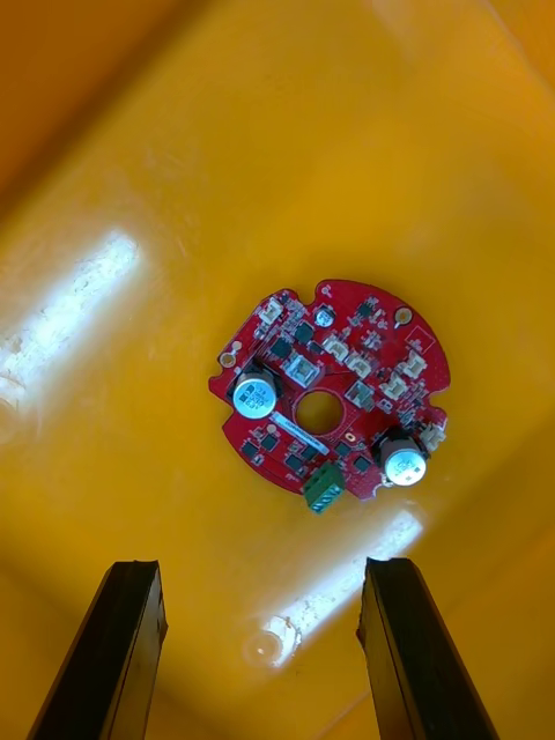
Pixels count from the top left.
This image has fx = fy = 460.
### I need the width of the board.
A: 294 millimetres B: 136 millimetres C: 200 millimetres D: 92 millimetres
D

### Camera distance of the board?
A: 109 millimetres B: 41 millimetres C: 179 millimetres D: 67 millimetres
C

